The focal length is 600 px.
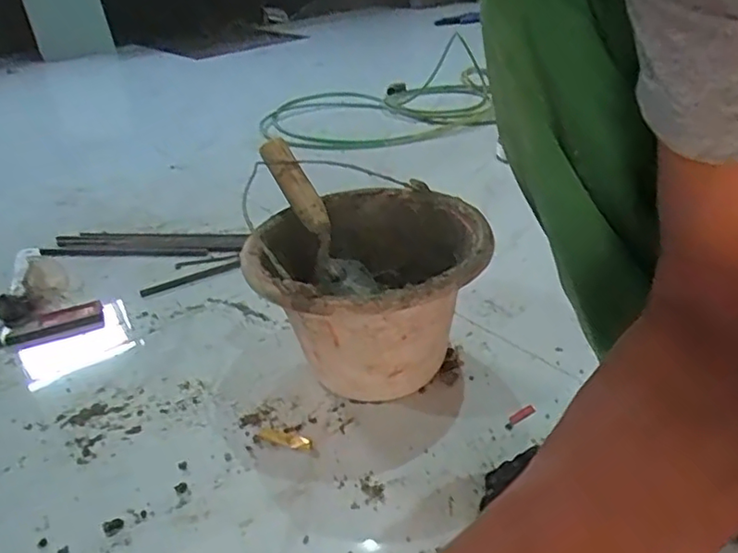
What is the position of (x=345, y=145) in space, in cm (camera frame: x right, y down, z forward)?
(-5.5, -30.6, 140.6)

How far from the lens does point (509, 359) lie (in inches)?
27.82

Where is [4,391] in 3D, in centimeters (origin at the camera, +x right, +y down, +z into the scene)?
(-41.1, 13.0, 67.7)

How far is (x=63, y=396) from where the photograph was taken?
2.218 ft

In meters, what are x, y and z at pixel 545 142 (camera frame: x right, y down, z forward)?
(0.118, -0.089, 0.402)

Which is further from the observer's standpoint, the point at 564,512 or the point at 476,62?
the point at 476,62

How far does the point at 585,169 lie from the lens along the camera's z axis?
0.38m

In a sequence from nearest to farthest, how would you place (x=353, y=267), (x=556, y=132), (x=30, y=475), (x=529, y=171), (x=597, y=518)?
(x=597, y=518), (x=556, y=132), (x=529, y=171), (x=30, y=475), (x=353, y=267)

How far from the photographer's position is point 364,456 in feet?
1.91

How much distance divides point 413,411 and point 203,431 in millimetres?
218

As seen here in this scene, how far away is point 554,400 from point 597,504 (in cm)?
39.9

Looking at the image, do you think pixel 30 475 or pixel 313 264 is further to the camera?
pixel 313 264

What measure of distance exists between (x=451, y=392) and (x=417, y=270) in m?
0.16

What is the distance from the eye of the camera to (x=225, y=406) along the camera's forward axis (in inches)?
25.28

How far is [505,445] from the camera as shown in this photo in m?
0.58

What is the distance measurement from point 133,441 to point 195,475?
0.09 meters

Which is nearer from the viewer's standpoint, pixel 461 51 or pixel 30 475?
pixel 30 475

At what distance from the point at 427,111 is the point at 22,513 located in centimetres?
146.2

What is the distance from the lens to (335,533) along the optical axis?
0.51m

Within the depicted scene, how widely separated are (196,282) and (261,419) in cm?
31.8

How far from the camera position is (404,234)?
2.439 feet

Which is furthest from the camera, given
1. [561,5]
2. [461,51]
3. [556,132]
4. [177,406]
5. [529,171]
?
[461,51]

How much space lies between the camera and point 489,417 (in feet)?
2.02
